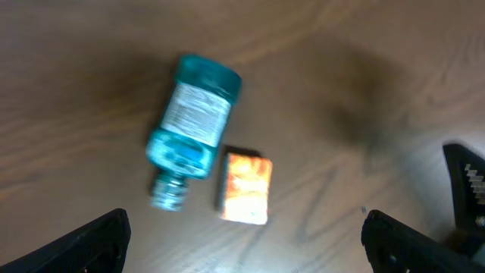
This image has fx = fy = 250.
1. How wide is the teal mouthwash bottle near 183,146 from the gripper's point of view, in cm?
6.4 centimeters
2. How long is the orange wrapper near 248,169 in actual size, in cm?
7.1 centimeters
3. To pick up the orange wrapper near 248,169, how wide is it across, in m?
0.049 meters
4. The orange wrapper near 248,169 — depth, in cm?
27.7 centimeters
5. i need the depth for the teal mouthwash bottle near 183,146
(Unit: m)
0.254 meters
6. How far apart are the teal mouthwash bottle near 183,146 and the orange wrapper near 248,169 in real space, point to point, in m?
0.076 meters
